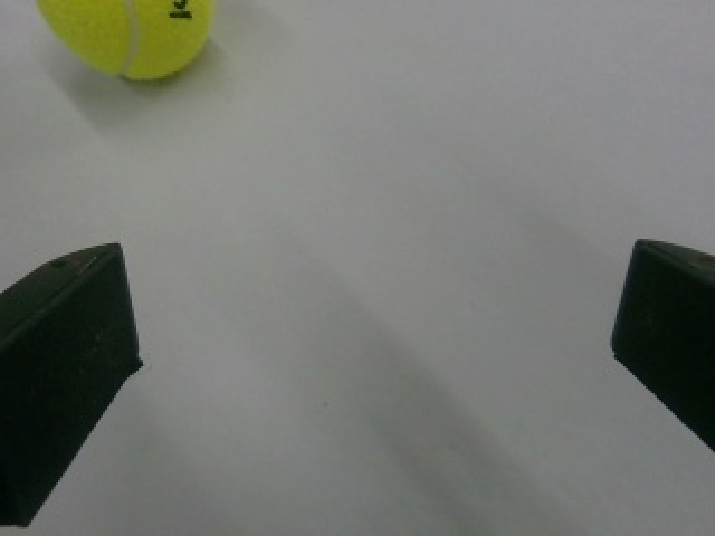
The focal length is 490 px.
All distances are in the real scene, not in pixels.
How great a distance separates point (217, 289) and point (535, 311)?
4.37 inches

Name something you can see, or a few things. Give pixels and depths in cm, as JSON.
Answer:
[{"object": "ball", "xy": [128, 34], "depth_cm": 17.7}]

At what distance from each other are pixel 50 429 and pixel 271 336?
0.100 meters

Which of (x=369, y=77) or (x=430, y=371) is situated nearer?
(x=430, y=371)

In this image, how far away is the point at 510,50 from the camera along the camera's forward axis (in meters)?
0.228

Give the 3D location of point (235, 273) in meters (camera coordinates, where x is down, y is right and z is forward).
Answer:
(0.002, -0.044, 0.174)

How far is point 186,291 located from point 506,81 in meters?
0.164

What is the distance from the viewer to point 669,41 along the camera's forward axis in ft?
0.765

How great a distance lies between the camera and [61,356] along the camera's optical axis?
67mm

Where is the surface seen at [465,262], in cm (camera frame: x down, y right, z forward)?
(-0.2, 3.9, 17.8)

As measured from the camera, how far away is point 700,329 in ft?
0.245

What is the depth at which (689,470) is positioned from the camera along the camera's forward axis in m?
0.148

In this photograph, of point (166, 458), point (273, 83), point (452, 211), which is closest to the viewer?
point (166, 458)

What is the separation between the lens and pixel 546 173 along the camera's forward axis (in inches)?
7.75

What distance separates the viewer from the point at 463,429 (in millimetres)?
151

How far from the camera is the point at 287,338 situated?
16.3 cm

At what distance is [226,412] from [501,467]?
0.086 m

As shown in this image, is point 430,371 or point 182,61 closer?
point 430,371
